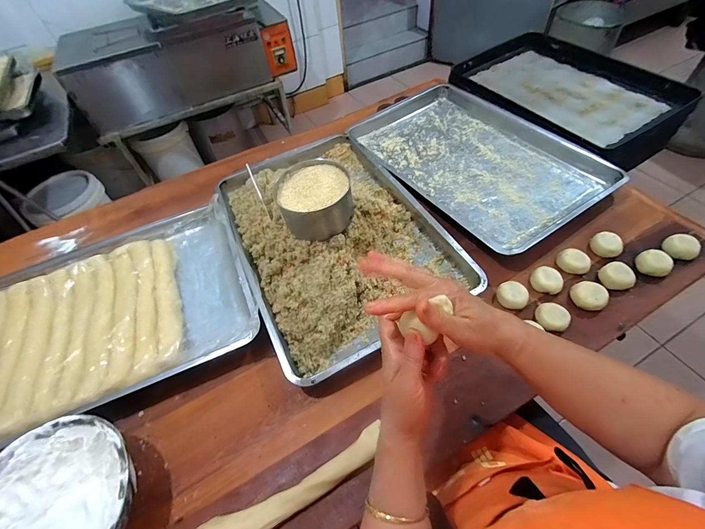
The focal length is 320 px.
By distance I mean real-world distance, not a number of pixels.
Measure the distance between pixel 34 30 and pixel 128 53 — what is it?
0.597 meters

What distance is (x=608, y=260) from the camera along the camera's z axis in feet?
2.052

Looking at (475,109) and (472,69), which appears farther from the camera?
(472,69)

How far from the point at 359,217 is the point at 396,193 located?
167mm

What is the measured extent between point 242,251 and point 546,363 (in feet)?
1.837

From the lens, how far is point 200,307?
25.14 inches

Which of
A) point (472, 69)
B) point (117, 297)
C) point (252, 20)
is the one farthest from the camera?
point (252, 20)

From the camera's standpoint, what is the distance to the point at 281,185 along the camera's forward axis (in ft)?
1.977

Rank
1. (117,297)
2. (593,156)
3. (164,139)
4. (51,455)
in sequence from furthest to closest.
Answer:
(164,139) → (593,156) → (117,297) → (51,455)

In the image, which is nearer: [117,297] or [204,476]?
[204,476]

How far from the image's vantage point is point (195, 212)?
76.0 centimetres

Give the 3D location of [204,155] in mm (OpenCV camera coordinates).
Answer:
(-905, -668, 1959)

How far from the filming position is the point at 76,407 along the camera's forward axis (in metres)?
0.524

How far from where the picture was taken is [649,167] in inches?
66.95

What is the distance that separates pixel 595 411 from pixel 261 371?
47.9cm

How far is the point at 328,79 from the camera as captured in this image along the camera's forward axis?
2381 mm

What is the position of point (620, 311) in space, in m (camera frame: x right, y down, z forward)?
(0.468, 0.082, 0.563)

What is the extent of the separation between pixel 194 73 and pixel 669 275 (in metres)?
1.800

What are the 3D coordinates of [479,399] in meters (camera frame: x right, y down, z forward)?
(0.200, 0.214, 0.508)

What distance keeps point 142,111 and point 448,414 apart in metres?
1.786

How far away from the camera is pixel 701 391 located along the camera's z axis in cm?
104.0

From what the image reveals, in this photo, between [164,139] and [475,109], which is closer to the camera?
[475,109]

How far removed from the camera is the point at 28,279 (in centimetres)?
69.0
